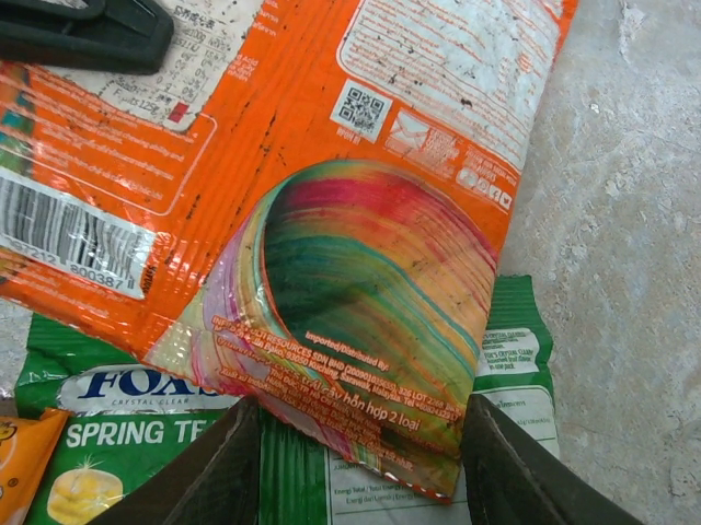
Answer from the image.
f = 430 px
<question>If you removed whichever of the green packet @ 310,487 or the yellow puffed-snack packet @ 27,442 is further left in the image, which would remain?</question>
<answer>the green packet</answer>
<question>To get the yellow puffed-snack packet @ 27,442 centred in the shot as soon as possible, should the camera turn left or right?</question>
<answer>left</answer>
